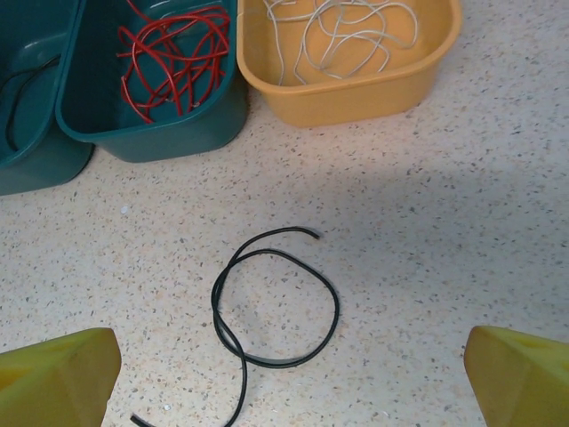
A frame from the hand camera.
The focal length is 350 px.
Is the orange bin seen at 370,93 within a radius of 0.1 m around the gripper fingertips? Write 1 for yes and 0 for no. 0
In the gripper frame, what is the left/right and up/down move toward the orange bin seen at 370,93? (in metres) right 0.059 m, then up 0.041 m
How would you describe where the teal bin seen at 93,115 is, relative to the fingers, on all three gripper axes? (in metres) left 0.186 m, then up 0.014 m, then forward 0.270 m
